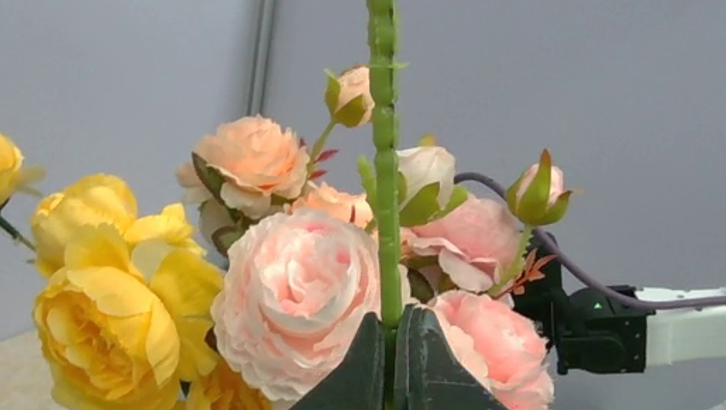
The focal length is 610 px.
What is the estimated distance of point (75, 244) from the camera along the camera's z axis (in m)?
0.207

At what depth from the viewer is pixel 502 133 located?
0.899 meters

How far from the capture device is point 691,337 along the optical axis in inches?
19.55

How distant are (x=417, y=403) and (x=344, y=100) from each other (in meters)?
0.226

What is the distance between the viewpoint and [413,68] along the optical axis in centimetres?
95.5

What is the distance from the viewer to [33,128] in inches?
31.30

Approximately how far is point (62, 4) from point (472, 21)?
53.7 cm

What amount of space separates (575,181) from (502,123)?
13.7 cm

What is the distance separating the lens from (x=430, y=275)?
0.295 m

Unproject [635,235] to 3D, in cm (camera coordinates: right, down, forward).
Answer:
(38.0, 4.3, 82.4)

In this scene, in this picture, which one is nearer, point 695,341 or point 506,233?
point 506,233

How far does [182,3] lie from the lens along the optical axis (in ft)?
3.061

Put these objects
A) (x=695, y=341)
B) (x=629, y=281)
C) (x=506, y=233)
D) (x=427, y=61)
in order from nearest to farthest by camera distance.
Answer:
(x=506, y=233), (x=695, y=341), (x=629, y=281), (x=427, y=61)

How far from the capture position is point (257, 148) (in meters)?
0.300

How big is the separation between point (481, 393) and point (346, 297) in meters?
0.101

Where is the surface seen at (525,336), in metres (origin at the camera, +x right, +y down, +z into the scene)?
(0.075, 0.060, 0.273)

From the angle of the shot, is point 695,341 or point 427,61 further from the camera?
point 427,61

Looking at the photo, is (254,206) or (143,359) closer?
(143,359)

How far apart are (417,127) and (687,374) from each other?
0.541 meters

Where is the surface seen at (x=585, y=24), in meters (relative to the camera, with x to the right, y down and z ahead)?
(0.298, -0.240, 0.808)

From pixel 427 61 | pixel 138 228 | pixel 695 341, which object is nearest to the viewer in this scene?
pixel 138 228

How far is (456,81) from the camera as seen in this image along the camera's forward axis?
3.026 feet

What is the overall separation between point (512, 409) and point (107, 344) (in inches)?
6.45
